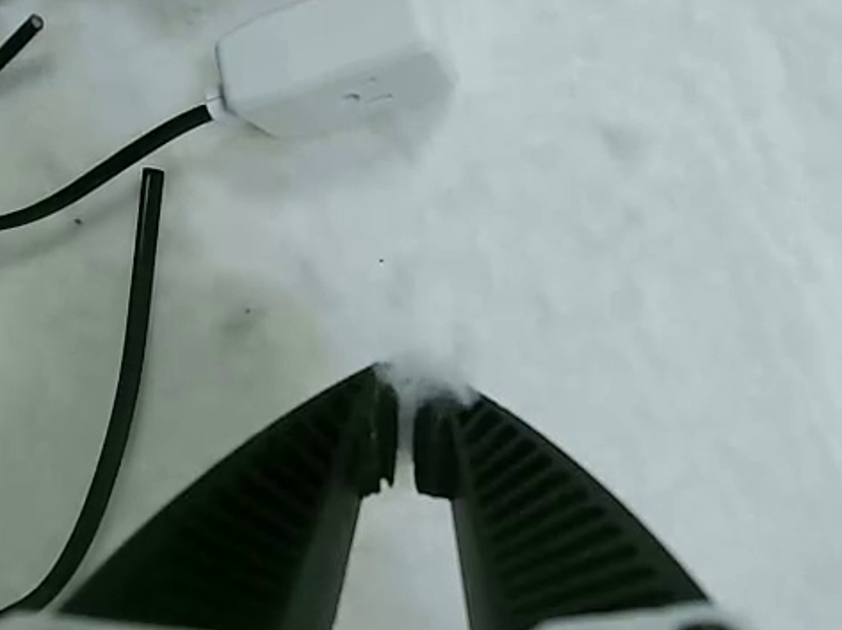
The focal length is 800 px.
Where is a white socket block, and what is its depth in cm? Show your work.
Position in the image: (346, 57)
Edge pixels: (223, 92), (435, 26)
Span in the image = √((435 − 223)² + (92 − 26)²) = 222 px
Physical span ≈ 4.9 cm
Depth = focal length × physical span / span in the image = 800 × 4.9 / 222 = 17.7 cm
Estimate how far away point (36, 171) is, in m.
0.209
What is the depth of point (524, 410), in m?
0.191
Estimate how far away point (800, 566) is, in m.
0.181
